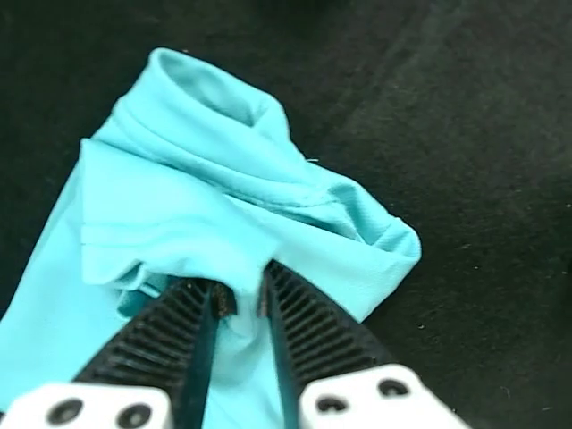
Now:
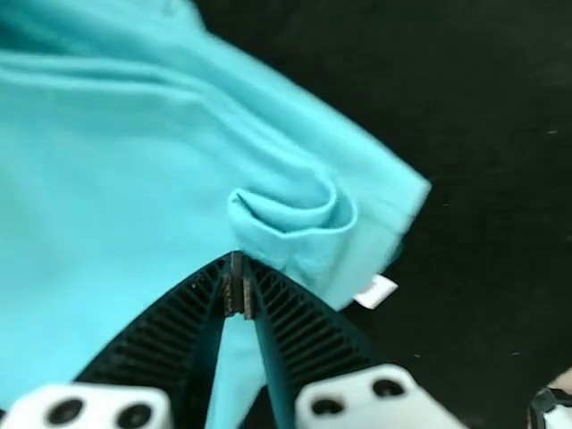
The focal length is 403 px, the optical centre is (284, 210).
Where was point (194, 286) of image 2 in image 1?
on the gripper
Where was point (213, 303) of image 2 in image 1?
on the gripper
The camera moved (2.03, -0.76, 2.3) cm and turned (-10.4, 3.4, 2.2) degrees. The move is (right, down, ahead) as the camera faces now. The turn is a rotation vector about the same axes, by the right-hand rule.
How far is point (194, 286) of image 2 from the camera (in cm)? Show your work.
Match in image 1: it moves with the camera, so can't triangulate
Depth by eye ~ 11.5 cm
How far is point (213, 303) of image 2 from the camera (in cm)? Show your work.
Match in image 1: it moves with the camera, so can't triangulate
Depth by eye ~ 10.9 cm
